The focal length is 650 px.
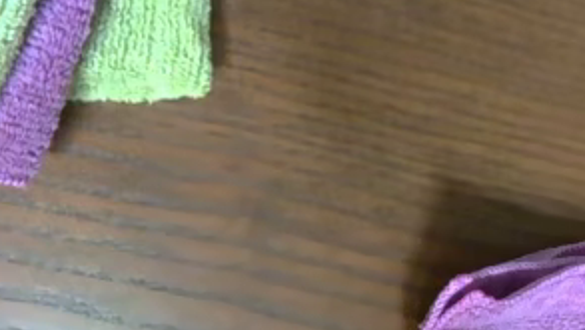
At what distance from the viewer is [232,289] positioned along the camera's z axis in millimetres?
249

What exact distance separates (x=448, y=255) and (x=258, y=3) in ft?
0.401

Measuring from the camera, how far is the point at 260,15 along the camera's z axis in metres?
0.251

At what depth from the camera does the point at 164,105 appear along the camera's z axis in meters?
0.247

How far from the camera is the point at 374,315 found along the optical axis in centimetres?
25.5

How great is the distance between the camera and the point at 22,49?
198mm

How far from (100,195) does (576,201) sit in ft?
0.622

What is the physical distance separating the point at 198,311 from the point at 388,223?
3.12 inches

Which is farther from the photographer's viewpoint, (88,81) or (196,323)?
(196,323)

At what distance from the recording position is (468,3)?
0.260 metres

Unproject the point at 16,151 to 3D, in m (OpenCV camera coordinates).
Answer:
(-0.080, -0.003, 0.208)

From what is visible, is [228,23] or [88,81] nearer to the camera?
[88,81]

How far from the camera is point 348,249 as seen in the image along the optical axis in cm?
25.4

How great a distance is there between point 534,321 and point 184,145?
15.2cm

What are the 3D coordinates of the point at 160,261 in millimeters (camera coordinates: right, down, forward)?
(-47, 35, 247)

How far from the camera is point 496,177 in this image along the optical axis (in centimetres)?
26.1

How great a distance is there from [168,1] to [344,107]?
2.89 inches

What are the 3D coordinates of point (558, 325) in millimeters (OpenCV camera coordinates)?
(108, 65, 249)

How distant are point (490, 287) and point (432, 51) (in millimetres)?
97

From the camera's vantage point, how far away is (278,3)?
25.1 cm

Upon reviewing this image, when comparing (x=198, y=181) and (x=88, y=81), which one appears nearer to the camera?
(x=88, y=81)
